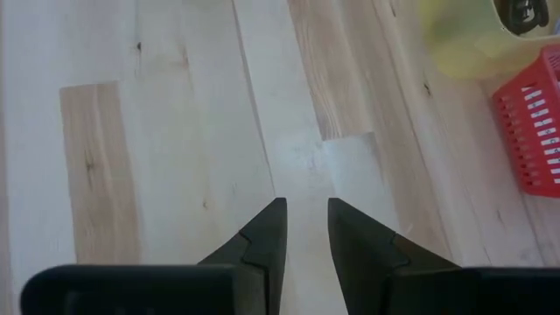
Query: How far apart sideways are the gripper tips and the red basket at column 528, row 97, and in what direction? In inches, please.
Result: right 6.6 in
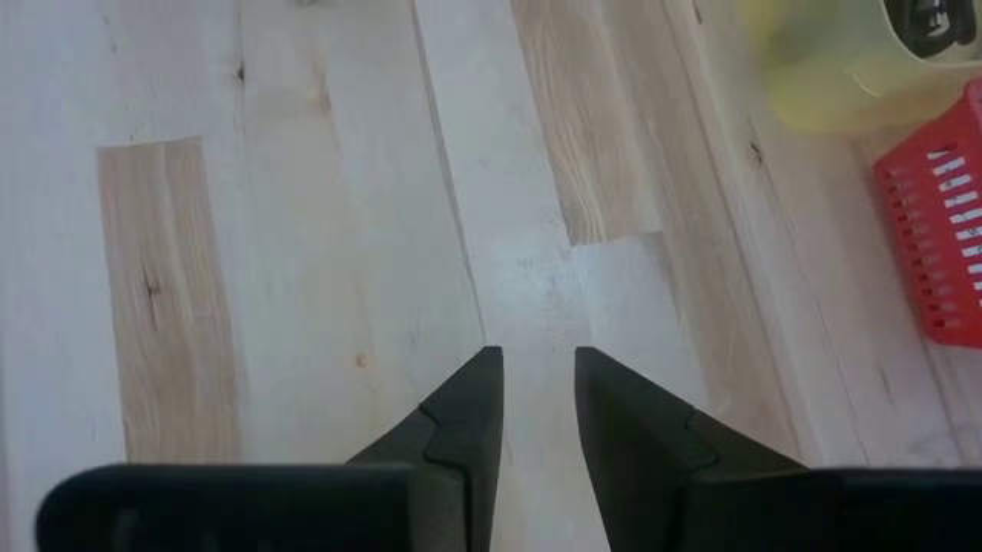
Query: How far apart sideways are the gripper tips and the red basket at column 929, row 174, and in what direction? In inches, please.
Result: right 6.7 in
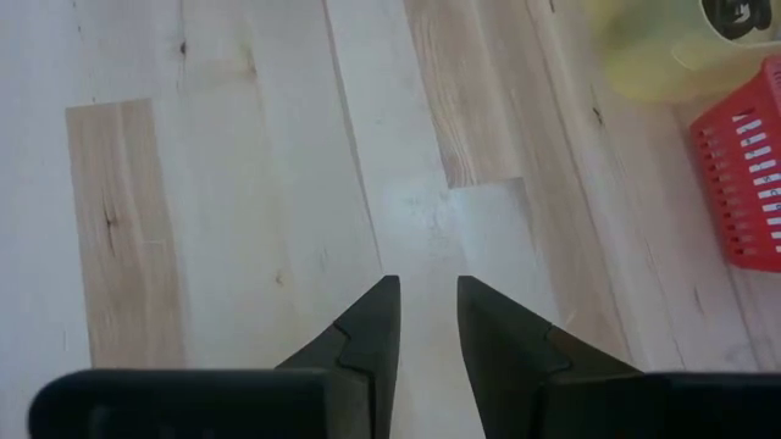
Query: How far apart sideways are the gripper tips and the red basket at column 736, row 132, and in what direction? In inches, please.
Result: right 6.6 in
